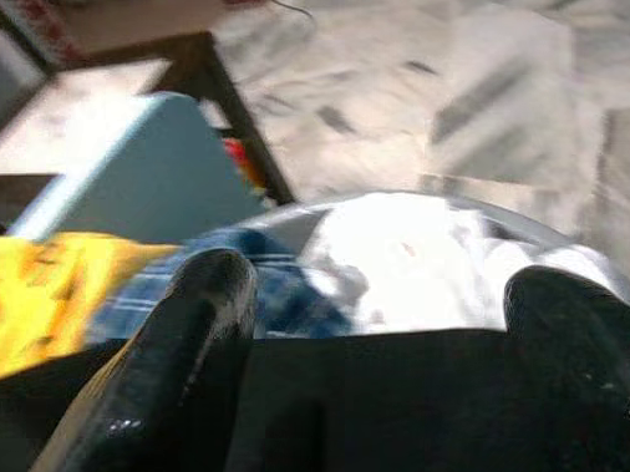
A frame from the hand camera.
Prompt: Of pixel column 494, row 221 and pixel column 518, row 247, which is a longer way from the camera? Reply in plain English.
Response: Of pixel column 494, row 221 and pixel column 518, row 247, the more distant from the viewpoint is pixel column 494, row 221.

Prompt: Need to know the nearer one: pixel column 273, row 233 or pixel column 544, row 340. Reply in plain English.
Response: Of pixel column 273, row 233 and pixel column 544, row 340, the camera is closer to pixel column 544, row 340.

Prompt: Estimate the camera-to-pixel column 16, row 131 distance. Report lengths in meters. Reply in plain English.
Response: The z-distance from the camera to pixel column 16, row 131 is 0.896 metres.

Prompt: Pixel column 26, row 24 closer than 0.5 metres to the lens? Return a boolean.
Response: False

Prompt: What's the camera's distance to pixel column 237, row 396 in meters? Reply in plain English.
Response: The camera sees pixel column 237, row 396 at a depth of 0.089 metres.

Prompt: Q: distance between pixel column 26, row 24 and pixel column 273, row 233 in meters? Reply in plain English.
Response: Measured point to point, pixel column 26, row 24 and pixel column 273, row 233 are 1.018 metres apart.

